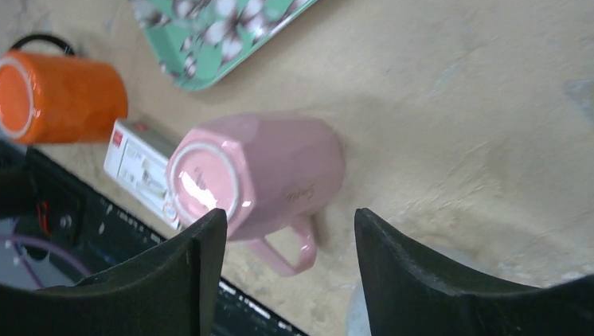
From where the picture was taken, point (97, 203) is about 397 millimetres away.
From the camera's viewpoint, the closer of point (271, 124) and point (3, 245) is point (271, 124).
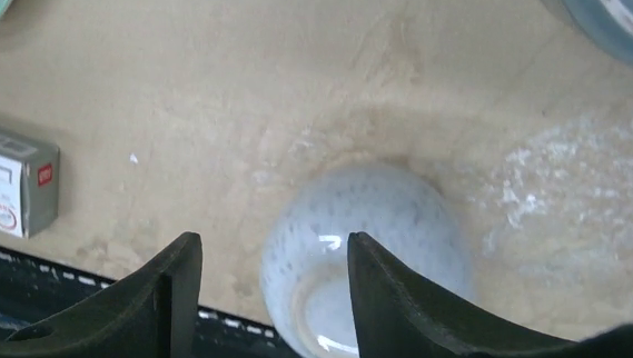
From where the picture was taken, point (446, 52) is about 235 millimetres away.
From the camera's viewpoint, the closer of point (144, 281) and point (68, 341) is point (68, 341).
